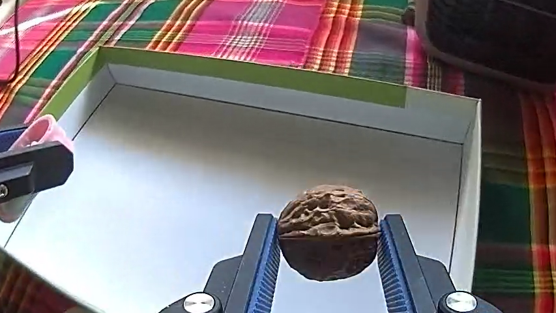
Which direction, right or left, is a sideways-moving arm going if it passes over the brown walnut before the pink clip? Left
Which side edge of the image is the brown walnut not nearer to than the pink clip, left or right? Left
